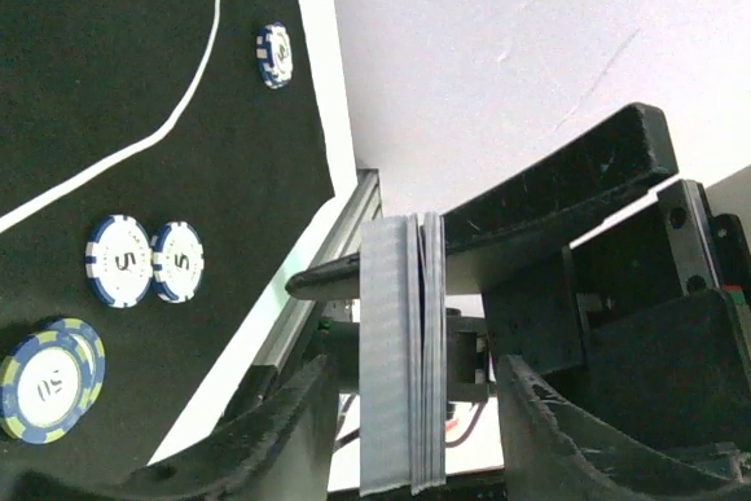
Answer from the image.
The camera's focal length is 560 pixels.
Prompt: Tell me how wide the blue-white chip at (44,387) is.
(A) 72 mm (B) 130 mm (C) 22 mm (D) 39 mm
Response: D

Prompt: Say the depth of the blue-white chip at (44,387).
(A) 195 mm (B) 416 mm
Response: A

